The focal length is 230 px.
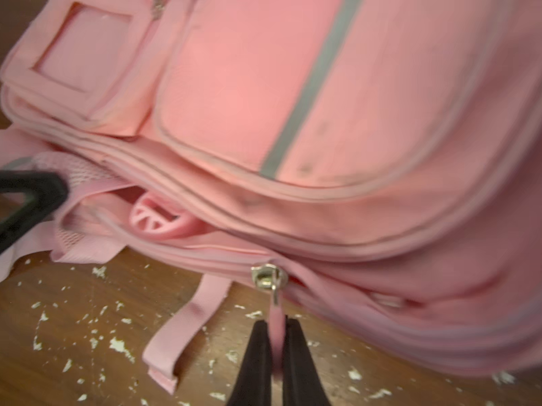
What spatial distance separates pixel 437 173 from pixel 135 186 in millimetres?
152

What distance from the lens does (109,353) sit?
0.187 m

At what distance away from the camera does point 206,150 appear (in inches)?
4.72

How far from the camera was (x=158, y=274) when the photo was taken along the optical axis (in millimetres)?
201

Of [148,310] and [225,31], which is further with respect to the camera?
[148,310]

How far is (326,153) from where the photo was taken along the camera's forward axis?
10.3cm

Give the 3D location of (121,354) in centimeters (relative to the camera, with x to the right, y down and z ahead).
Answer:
(-12.8, 12.1, 18.6)

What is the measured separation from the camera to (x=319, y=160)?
0.340ft

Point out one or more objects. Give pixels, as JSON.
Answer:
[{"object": "silver slider", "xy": [268, 277]}]

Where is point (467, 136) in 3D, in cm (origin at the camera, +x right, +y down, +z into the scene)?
(7.5, -2.4, 9.2)

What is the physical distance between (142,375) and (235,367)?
7.8 centimetres

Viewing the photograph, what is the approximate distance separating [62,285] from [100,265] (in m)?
0.042

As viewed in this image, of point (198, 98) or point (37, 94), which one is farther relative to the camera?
point (37, 94)

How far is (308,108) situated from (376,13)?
4.8cm

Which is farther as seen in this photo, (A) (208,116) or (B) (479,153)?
(A) (208,116)

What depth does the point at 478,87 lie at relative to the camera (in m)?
0.095

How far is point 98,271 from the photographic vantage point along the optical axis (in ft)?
0.674

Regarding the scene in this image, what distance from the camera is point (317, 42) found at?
0.108 meters
